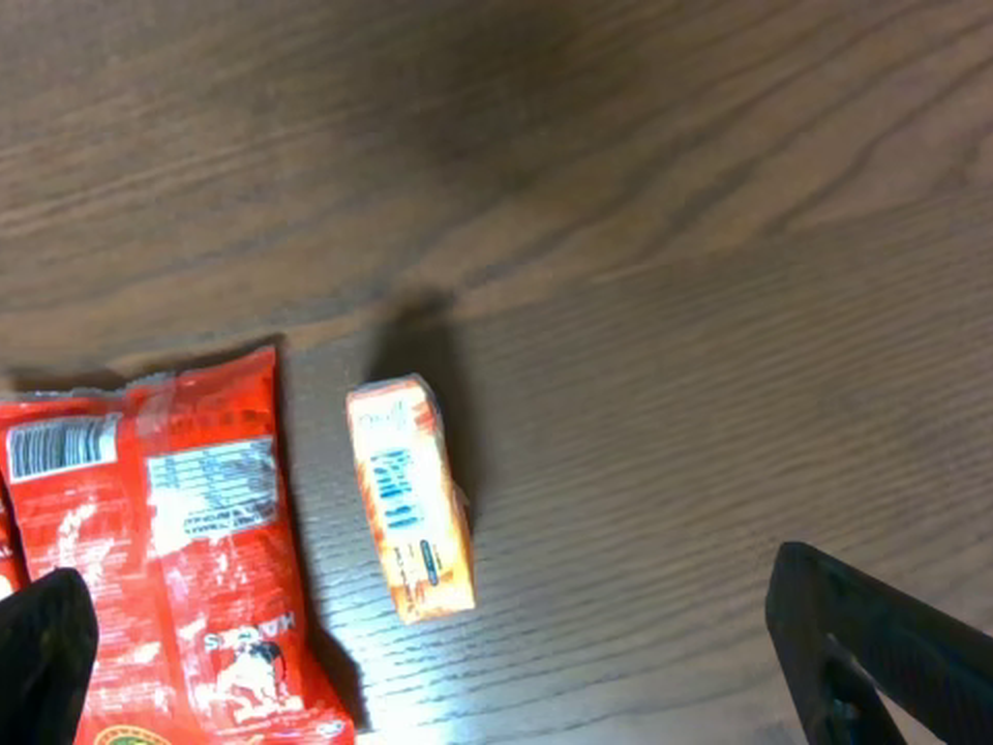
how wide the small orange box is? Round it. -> 1 inch
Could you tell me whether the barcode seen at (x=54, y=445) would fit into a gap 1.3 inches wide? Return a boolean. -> true
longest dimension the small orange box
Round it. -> 3 inches
